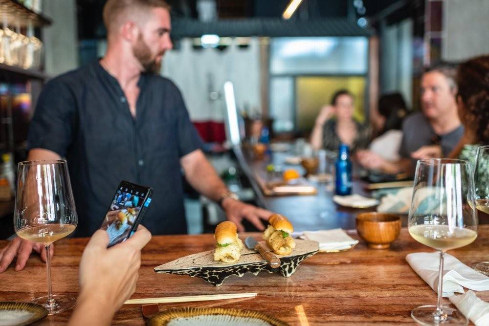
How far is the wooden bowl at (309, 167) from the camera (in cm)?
324.8
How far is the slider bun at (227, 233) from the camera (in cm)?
110.3
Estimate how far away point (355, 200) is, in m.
2.17
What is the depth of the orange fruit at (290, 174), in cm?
287.9
